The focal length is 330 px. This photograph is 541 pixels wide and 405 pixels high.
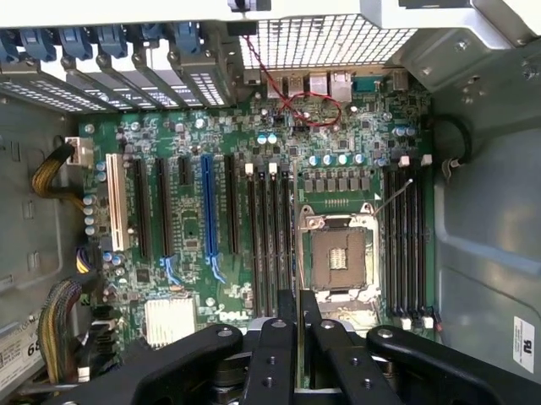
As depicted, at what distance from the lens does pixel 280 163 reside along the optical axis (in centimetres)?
30.2

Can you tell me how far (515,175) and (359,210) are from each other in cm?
12.8

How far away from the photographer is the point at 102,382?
0.077 m

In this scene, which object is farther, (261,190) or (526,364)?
(261,190)

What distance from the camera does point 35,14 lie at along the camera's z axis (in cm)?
14.8

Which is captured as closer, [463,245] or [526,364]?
[526,364]

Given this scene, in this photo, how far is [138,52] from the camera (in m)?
0.190

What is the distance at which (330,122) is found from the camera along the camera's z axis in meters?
0.299

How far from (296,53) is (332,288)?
20.4 centimetres

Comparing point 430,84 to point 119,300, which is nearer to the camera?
point 430,84

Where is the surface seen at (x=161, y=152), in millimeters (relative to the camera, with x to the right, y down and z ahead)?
(-99, -49, 303)

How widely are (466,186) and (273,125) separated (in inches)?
6.61

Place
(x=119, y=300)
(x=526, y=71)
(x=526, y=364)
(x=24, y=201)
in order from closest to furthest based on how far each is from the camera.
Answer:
(x=526, y=71) → (x=526, y=364) → (x=24, y=201) → (x=119, y=300)

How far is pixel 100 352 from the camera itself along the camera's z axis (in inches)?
11.90

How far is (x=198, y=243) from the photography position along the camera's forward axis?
30.9 centimetres

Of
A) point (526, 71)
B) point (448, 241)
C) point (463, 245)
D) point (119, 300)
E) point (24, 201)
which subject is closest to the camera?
point (526, 71)

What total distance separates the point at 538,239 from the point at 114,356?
0.342 m

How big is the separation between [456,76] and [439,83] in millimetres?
22

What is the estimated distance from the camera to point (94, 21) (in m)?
0.149

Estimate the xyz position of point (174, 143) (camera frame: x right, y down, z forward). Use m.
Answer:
(-0.087, -0.058, 0.303)

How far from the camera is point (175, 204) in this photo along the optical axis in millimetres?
306

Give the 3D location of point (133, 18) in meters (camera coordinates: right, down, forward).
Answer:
(-0.061, -0.085, 0.149)

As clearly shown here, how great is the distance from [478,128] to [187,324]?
0.955 ft
